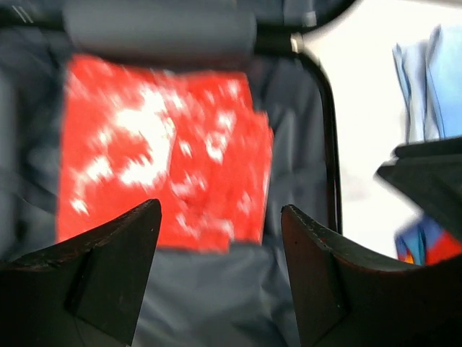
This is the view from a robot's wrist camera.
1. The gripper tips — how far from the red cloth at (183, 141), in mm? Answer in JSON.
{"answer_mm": 218}
